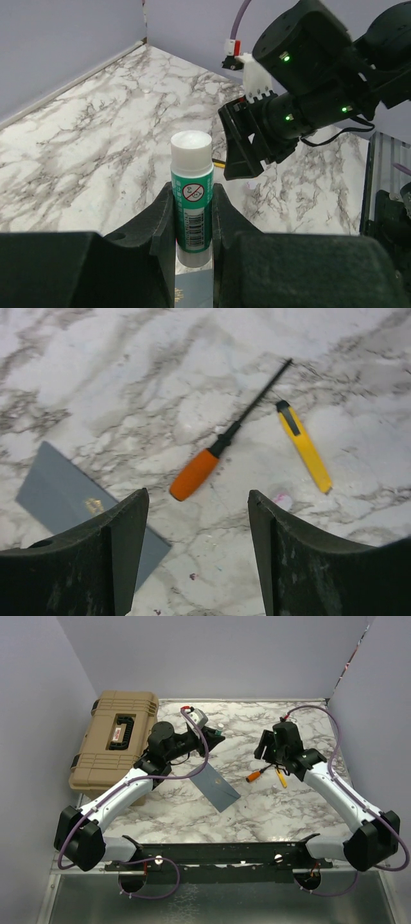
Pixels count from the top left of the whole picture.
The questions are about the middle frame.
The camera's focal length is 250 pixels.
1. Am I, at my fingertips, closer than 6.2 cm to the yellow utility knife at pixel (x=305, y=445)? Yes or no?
no
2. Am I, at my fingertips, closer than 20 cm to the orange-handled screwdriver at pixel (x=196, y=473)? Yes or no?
yes
